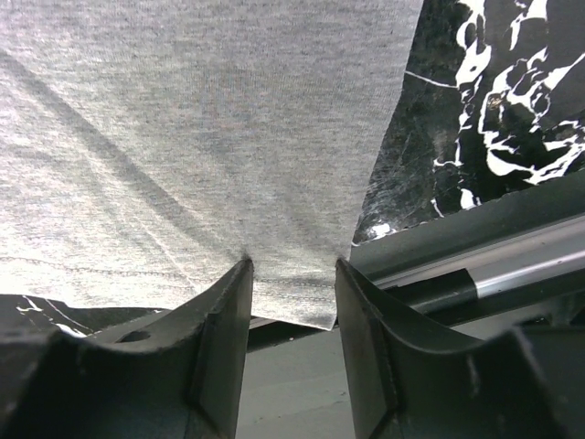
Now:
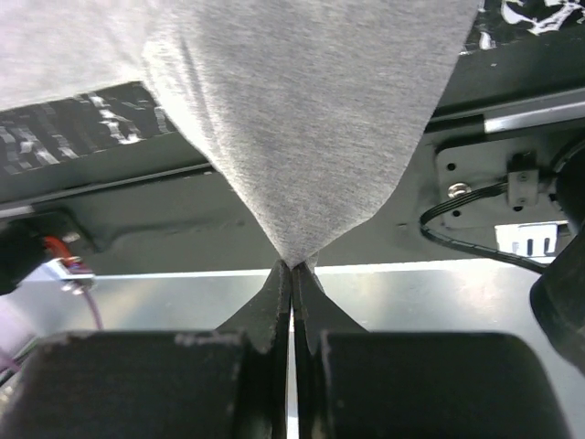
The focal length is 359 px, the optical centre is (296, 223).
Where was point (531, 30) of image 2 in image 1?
[528, 180]
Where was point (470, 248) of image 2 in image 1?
hidden
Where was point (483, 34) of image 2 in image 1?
[465, 191]
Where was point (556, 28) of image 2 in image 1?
[560, 174]
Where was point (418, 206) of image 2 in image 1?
hidden
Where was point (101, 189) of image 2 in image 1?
out of view
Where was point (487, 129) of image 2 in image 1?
[479, 293]
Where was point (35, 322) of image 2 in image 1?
out of view
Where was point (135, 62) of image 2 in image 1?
out of view
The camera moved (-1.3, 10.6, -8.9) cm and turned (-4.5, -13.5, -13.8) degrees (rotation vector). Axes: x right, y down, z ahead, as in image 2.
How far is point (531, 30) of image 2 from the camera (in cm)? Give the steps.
Same point in image 1: (528, 180)
Lens distortion: small
Without the rotation = (528, 180) rotated by (4.5, 13.5, 13.8) degrees = (683, 220)
Parallax in y = 220 - 30 = 190 px
Pixels from centre = 220 - 223 = -3 px
Depth = (focal length × move down - pixels from centre × move ahead) / parallax = (359 × 10.6 - (-3) × (-8.9)) / 190 = (3805.4 - 26.7) / 190 = 3778.7 / 190 = 19.9 cm
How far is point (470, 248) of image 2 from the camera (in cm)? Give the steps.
Same point in image 1: hidden, so can't triangulate
Estimated depth ≈ 28.5 cm
